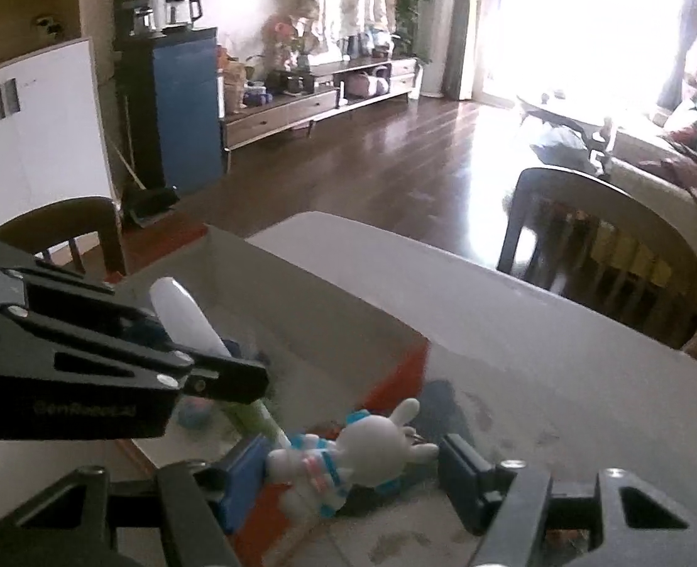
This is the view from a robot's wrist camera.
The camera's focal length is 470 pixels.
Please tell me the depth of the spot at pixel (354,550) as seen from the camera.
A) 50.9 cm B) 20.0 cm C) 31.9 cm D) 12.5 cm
C
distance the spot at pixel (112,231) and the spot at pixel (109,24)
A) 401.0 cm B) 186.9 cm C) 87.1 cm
B
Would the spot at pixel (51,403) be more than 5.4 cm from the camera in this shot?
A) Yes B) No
A
